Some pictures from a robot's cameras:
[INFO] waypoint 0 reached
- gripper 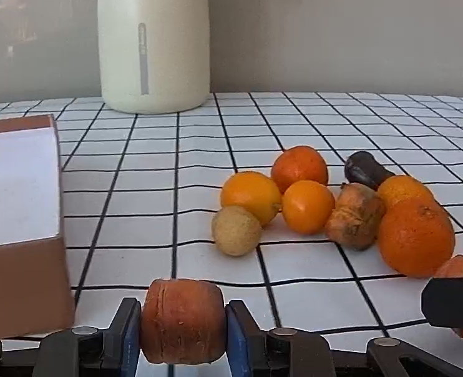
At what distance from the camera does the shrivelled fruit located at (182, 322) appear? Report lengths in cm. The shrivelled fruit located at (182, 322) lies at roughly 13.6 cm from the camera.
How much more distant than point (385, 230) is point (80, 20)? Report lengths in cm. The range offset of point (80, 20) beyond point (385, 230) is 36.8 cm.
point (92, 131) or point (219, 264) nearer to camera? Out of point (92, 131) and point (219, 264), closest to the camera is point (219, 264).
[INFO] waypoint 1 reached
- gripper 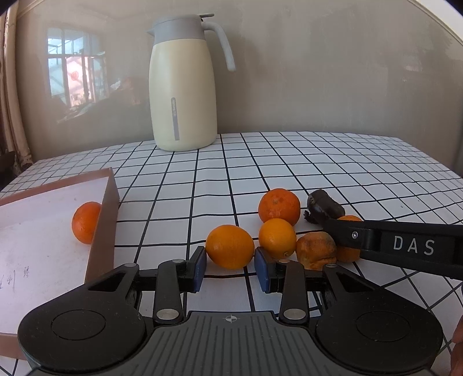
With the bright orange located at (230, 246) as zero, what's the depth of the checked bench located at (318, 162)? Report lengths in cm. The offset in depth of the checked bench located at (318, 162) relative to the bright orange located at (230, 246) is 20.3 cm.
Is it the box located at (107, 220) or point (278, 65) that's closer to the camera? Of the box located at (107, 220) and point (278, 65), the one in front from the camera's view is the box located at (107, 220).
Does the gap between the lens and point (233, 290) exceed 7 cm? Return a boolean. True
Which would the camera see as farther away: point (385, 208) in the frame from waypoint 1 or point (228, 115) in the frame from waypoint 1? Of point (385, 208) in the frame from waypoint 1 and point (228, 115) in the frame from waypoint 1, the one sitting further away is point (228, 115) in the frame from waypoint 1.
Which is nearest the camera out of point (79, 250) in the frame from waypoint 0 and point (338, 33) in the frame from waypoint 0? Comparing point (79, 250) in the frame from waypoint 0 and point (338, 33) in the frame from waypoint 0, the smaller distance from the camera belongs to point (79, 250) in the frame from waypoint 0.
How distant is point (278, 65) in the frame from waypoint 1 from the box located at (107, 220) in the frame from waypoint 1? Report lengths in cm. The distance separating the box located at (107, 220) in the frame from waypoint 1 and point (278, 65) in the frame from waypoint 1 is roughly 48.9 cm.
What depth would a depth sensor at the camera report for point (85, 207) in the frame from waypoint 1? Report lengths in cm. From where the picture was taken, point (85, 207) in the frame from waypoint 1 is about 17.2 cm away.
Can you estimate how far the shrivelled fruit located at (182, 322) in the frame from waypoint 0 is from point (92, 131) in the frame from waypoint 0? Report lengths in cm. The real-world distance between point (92, 131) in the frame from waypoint 0 and the shrivelled fruit located at (182, 322) in the frame from waypoint 0 is approximately 37.0 cm.
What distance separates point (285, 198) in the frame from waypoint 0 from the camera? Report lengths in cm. Along the camera's viewing axis, point (285, 198) in the frame from waypoint 0 is 27.2 cm out.
